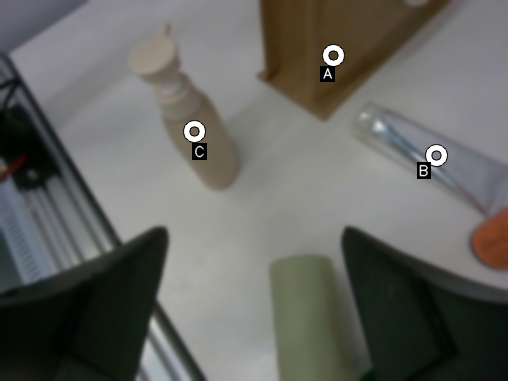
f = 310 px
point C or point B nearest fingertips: point C
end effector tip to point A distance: 33.0 centimeters
